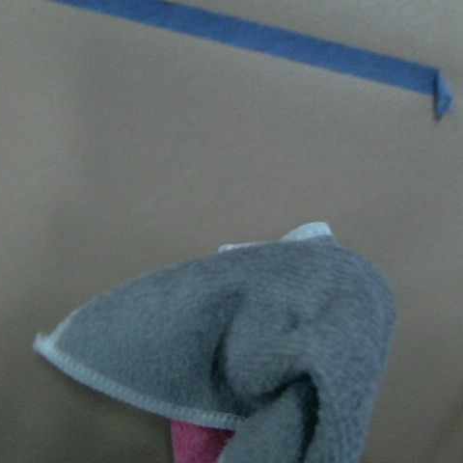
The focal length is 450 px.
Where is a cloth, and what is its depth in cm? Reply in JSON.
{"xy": [198, 344], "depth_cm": 15.8}
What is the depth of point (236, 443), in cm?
14.0
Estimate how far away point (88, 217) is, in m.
0.171
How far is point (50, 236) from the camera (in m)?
0.172
